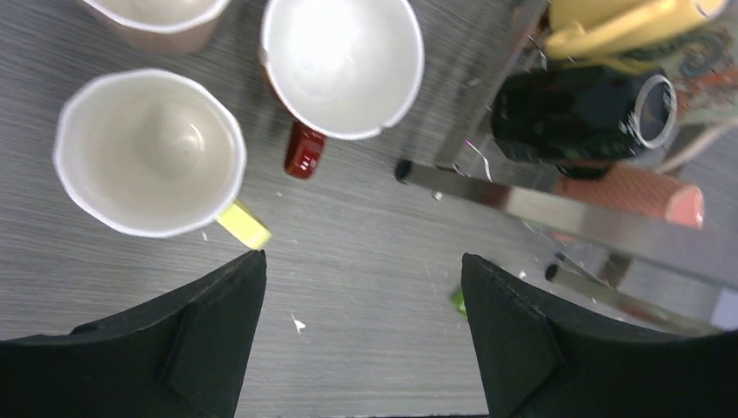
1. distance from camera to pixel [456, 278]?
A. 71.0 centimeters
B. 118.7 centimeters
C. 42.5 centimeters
C.
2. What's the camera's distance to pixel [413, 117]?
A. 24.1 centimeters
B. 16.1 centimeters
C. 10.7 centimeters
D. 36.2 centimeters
D.
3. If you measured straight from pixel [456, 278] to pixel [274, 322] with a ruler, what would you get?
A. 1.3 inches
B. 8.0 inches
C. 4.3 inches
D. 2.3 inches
B.
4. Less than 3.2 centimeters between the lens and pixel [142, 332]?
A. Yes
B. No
B.
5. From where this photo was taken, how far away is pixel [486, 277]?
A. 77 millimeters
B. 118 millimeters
B.
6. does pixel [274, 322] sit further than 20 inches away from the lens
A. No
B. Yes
A.
